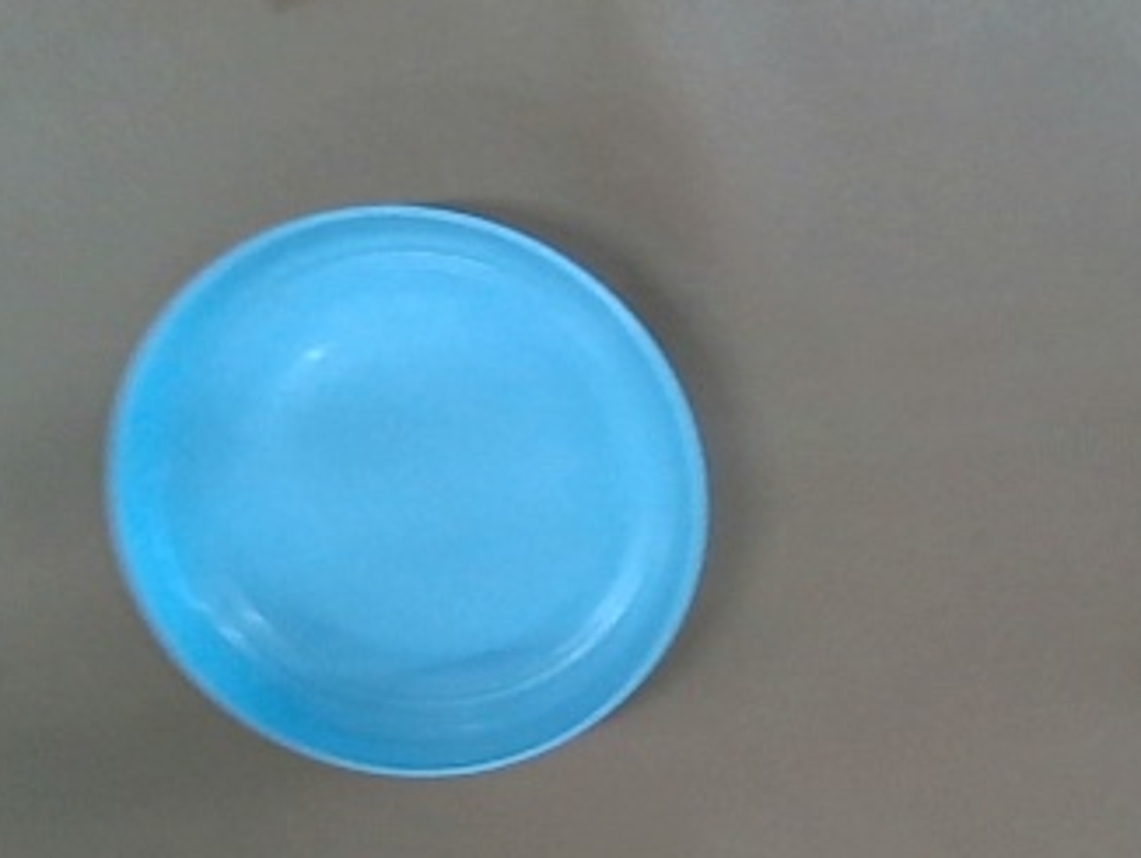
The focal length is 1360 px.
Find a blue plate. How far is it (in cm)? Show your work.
Location: (407, 471)
Edge pixels: (110, 490), (705, 490)
Size in pixels = 705 - 110 = 595 px
Actual size ≈ 19.7 cm
Distance from the camera = focal length * actual size / size in pixels = 1360 * 19.7 / 595 = 45.0 cm
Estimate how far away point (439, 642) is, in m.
0.485
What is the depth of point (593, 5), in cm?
43.4
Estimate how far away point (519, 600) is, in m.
0.481
